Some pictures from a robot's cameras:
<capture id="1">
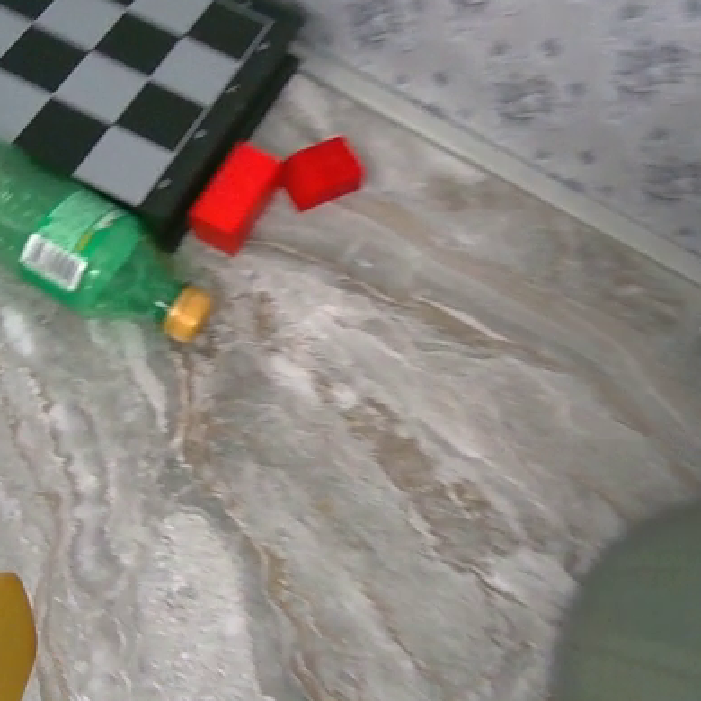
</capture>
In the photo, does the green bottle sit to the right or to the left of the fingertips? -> Left.
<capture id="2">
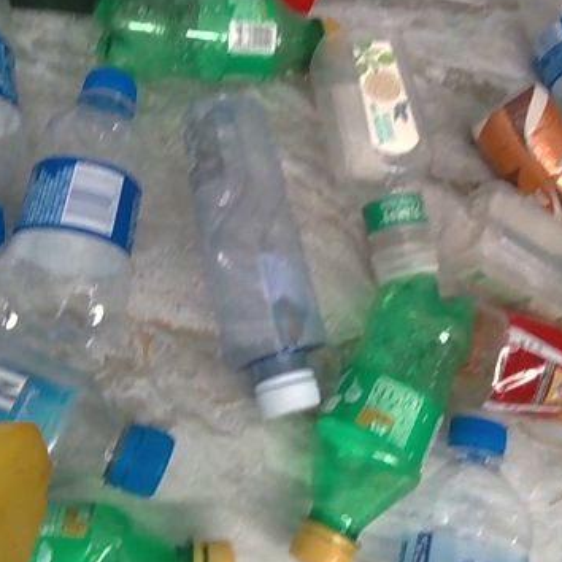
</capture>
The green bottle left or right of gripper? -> Right.
